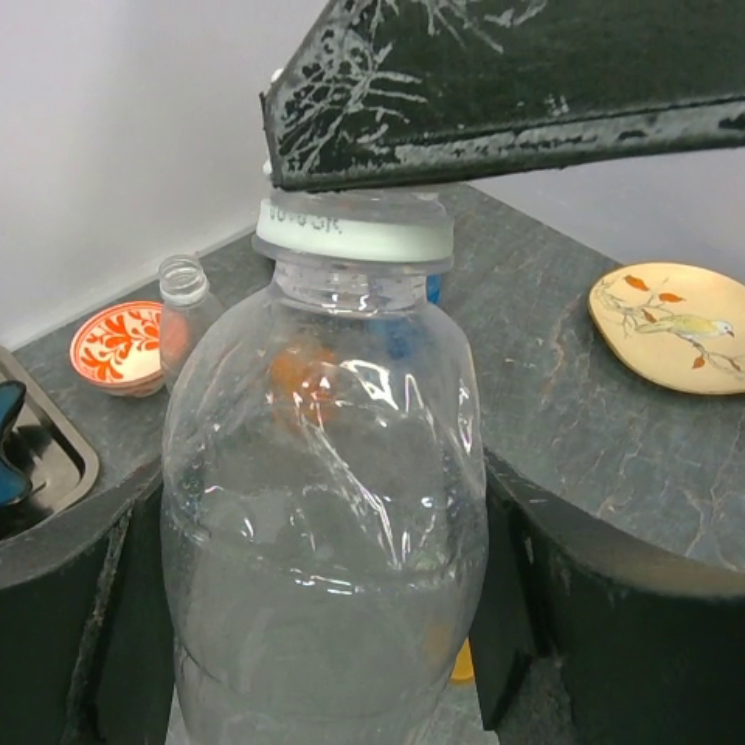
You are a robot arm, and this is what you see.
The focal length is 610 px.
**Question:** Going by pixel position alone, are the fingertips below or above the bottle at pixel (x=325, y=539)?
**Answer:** In the frame, the fingertips are above the bottle at pixel (x=325, y=539).

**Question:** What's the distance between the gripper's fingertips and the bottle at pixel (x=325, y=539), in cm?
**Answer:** Measured at the fingertips, my distance to the bottle at pixel (x=325, y=539) is 6.5 cm.

